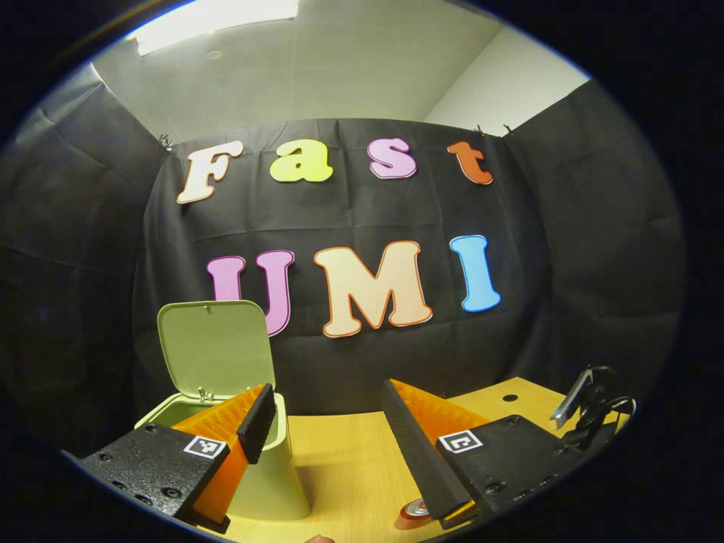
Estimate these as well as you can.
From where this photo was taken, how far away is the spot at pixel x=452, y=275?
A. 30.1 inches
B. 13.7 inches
A
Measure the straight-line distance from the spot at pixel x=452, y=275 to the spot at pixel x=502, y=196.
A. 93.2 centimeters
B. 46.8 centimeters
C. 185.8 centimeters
B
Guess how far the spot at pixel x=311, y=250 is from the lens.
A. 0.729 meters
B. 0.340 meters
A
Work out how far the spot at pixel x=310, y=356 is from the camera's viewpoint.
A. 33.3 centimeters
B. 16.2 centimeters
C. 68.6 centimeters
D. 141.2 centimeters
C
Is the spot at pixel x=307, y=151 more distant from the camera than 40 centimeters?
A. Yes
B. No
A
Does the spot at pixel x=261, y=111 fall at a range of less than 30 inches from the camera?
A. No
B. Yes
A
